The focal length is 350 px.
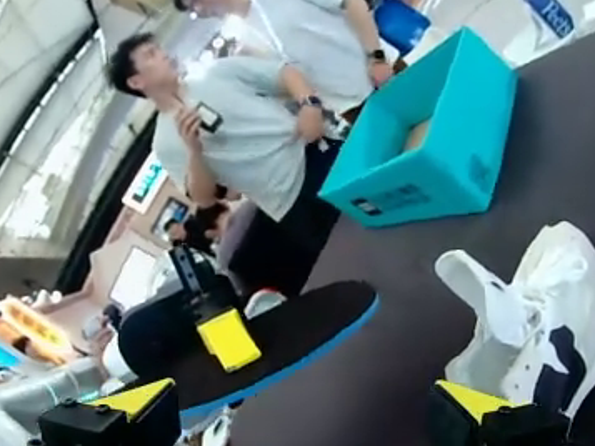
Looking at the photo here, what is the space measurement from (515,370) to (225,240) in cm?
174.8

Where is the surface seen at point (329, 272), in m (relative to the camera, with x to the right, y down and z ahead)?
(0.078, 0.121, 0.859)

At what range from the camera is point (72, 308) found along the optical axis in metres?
5.677

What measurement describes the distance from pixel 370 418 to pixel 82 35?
7280 millimetres

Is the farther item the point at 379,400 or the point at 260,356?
the point at 379,400

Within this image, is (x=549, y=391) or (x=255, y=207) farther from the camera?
(x=255, y=207)

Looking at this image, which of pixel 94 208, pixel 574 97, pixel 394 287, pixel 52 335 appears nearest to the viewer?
pixel 574 97

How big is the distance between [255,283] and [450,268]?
1580mm

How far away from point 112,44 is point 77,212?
3.474 m

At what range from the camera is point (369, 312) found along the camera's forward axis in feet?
0.605

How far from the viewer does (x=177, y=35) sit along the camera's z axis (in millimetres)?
5611

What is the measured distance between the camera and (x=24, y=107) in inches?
176.84

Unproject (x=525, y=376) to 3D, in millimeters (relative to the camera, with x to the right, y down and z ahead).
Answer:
(153, 99, 181)

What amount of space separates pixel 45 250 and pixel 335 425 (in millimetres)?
7572

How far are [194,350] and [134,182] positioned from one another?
752.1cm

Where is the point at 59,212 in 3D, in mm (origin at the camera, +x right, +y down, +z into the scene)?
(-4811, -345, 5923)

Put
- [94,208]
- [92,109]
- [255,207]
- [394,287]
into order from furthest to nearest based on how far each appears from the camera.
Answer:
[94,208], [92,109], [255,207], [394,287]

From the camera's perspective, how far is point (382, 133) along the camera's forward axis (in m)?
0.827

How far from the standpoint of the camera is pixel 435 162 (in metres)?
0.425

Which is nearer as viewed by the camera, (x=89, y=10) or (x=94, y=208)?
(x=89, y=10)

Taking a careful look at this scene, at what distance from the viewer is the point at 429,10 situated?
4.507m

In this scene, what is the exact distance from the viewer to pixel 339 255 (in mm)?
864

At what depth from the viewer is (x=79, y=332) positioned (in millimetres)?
4917
